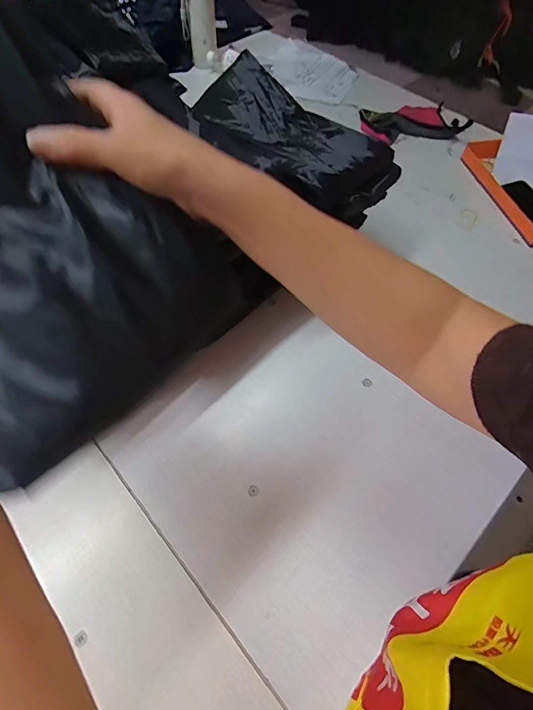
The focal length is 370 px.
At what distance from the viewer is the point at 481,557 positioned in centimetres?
43.9

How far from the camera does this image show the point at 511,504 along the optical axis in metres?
0.429

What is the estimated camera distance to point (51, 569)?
438 mm

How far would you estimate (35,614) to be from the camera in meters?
0.212

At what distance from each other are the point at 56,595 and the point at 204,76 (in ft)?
4.072

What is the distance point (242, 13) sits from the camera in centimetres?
122.4

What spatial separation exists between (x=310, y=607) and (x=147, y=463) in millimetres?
271

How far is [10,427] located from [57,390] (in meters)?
0.030

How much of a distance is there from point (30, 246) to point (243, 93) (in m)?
0.495

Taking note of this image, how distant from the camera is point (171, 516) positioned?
18.78 inches

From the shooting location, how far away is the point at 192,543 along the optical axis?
0.463m

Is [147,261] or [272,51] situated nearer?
[147,261]

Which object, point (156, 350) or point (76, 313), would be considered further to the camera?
point (156, 350)

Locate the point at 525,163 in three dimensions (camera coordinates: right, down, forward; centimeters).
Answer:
(60.0, -44.5, 86.1)

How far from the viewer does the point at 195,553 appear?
1.499 feet

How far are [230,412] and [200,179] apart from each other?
365 millimetres

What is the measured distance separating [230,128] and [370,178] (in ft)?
0.712

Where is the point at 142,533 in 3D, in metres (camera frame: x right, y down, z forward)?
(-0.155, 0.224, 0.465)

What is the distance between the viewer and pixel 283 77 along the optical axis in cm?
105.8

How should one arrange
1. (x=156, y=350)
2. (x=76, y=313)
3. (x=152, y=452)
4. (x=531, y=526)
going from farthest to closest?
(x=152, y=452), (x=531, y=526), (x=156, y=350), (x=76, y=313)

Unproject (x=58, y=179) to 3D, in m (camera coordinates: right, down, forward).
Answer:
(-0.134, -0.114, 0.240)

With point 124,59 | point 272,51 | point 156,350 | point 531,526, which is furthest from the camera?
point 272,51

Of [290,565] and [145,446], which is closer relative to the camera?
[290,565]
